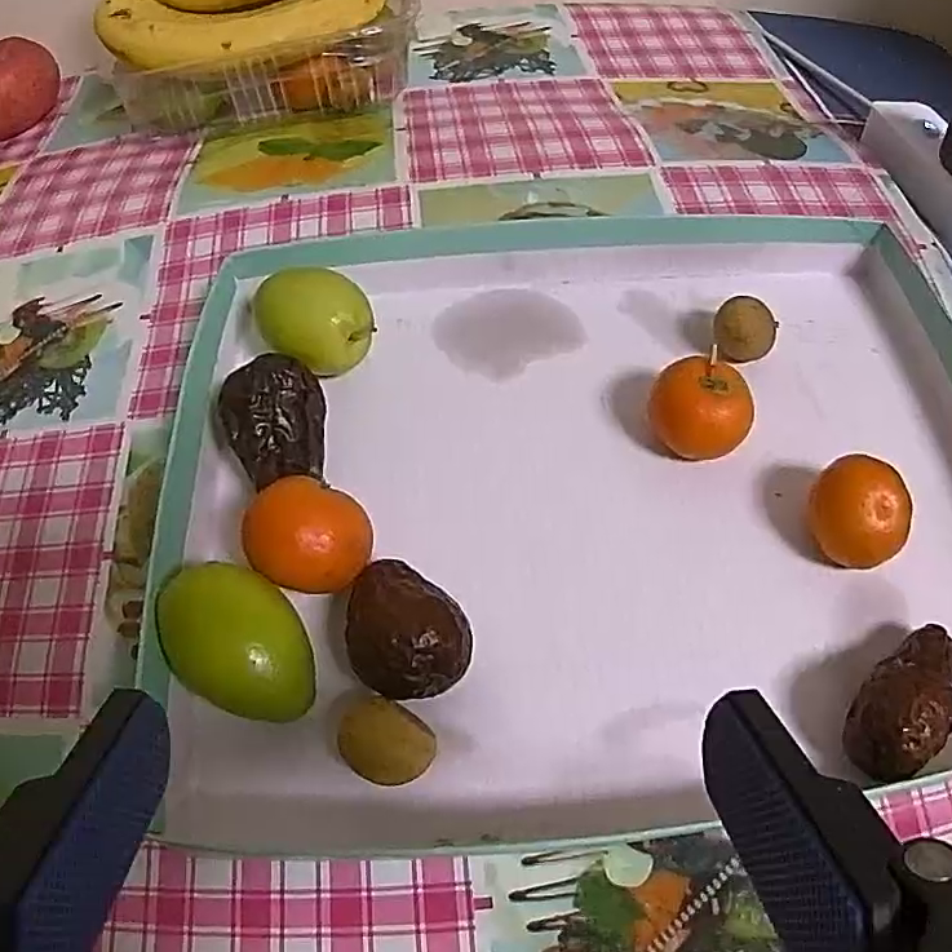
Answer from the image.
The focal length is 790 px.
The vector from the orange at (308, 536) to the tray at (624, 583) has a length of 4 in.
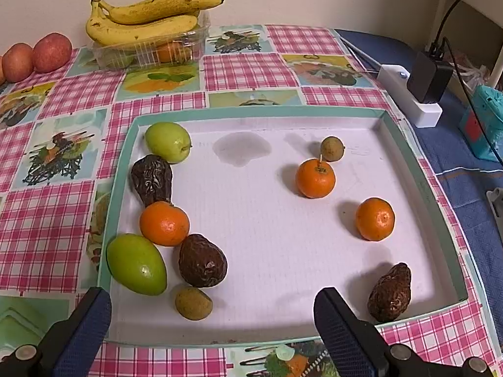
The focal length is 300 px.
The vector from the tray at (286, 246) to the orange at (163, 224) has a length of 4 in.
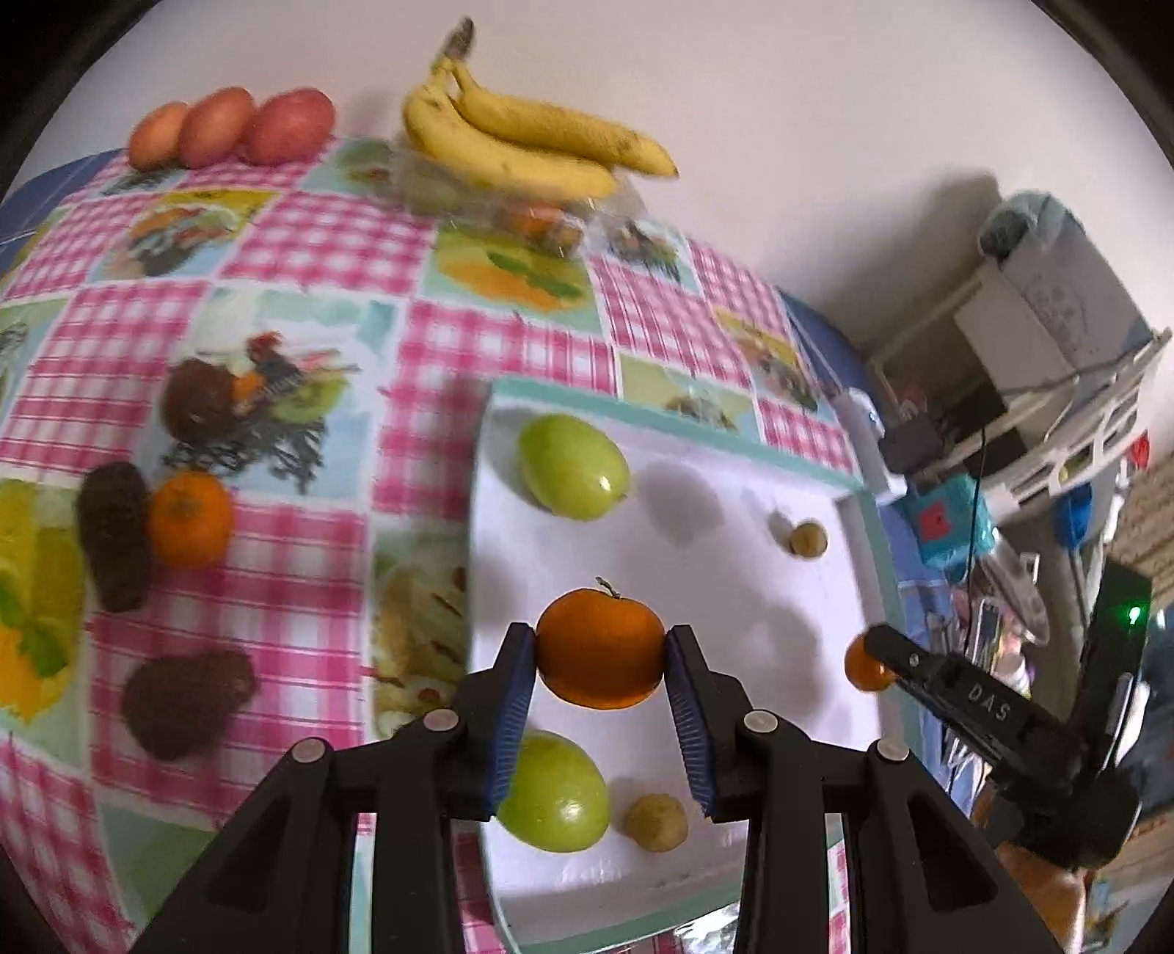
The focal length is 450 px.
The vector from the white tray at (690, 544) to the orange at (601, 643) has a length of 5 in.
